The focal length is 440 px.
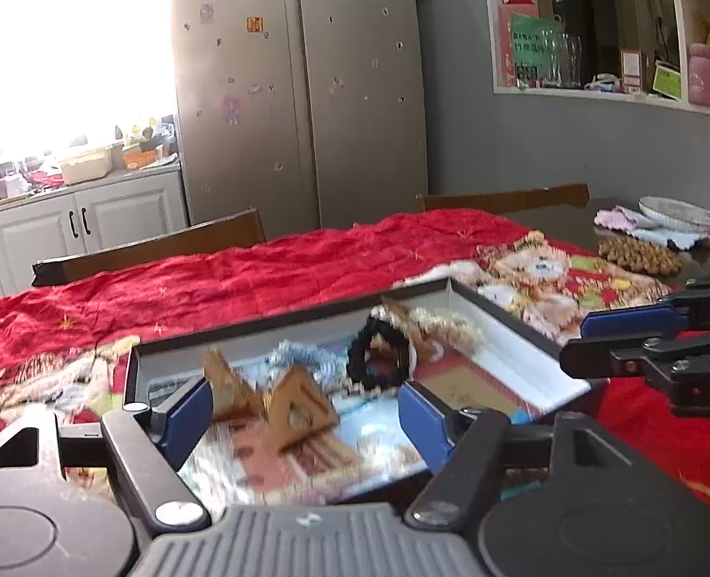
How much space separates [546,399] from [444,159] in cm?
147.3

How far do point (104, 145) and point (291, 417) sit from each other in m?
1.86

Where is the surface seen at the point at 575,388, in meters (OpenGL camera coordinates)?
(0.166, -0.075, -0.296)

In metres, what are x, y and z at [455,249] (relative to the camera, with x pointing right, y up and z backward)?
(0.143, 0.055, -0.618)

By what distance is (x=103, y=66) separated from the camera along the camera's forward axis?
1.70m

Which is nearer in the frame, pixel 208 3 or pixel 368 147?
pixel 208 3

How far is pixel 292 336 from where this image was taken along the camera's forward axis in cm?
39.5

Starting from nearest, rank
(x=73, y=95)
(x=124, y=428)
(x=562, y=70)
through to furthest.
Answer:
(x=124, y=428) → (x=562, y=70) → (x=73, y=95)

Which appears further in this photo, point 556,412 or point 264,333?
point 264,333

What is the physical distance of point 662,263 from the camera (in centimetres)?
56.4

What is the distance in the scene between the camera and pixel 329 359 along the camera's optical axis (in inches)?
14.10

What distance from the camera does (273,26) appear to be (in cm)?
126.1

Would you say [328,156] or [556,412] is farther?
[328,156]

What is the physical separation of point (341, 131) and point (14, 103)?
1.69m

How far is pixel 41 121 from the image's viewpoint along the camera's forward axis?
1667mm

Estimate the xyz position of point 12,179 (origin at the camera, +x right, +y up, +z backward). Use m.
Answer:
(-1.452, 0.467, -1.428)

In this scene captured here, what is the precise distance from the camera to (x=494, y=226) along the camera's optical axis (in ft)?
2.29

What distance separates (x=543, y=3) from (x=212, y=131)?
4.112 ft

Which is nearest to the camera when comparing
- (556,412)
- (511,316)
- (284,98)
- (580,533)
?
(580,533)

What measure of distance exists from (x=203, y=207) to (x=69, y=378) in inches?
44.21

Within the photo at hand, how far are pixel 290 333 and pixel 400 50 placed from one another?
143.4 centimetres

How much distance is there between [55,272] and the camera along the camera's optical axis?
2.198 feet

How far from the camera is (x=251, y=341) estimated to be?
382 mm
